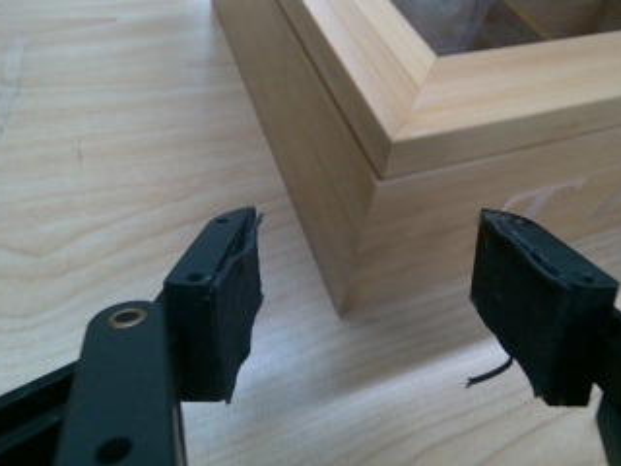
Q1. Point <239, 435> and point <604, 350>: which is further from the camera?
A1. point <239, 435>

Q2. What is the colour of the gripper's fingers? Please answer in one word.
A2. Black

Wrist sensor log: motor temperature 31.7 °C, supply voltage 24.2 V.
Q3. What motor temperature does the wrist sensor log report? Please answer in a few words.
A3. 31.7 °C

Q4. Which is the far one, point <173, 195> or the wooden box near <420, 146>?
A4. point <173, 195>

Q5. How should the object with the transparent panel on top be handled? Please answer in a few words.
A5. Gently, without pressing on the panel

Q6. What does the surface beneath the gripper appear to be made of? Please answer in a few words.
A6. Wood or a wood-effect laminate

